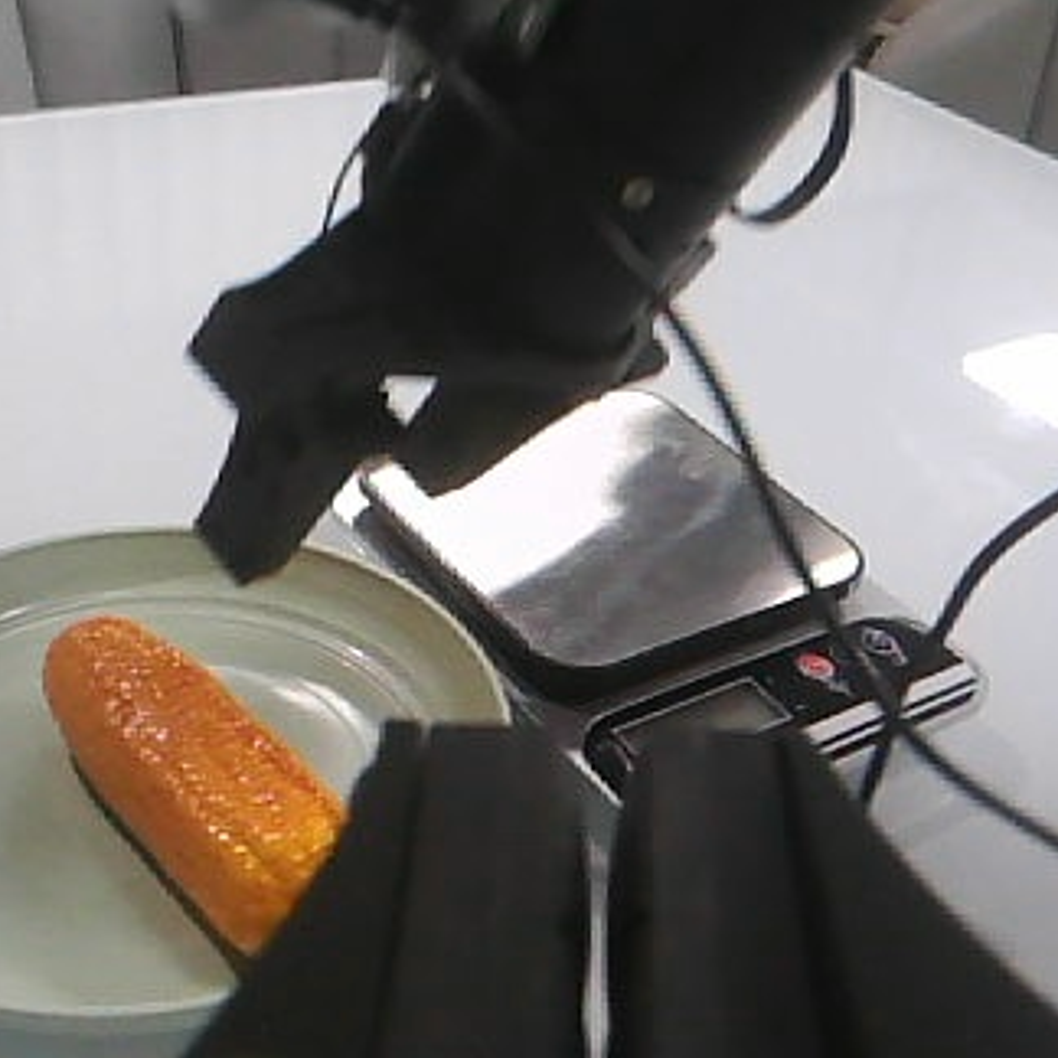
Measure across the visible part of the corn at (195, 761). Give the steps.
Physical span ≈ 4.6 cm
Endpoints: (117, 828), (253, 712)
Apparent span = √((253 - 117)² + (828 - 712)²) = 179 px
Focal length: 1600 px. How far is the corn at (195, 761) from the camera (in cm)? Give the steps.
Depth = focal length × physical span / apparent span = 1600 × 4.6 / 179 = 41.1 cm
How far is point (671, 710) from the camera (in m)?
0.485
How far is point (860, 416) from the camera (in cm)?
71.4
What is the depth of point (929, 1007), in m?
0.076
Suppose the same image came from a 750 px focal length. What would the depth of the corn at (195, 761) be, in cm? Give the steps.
Depth = focal length × physical span / apparent span = 750 × 4.6 / 179 = 19.3 cm
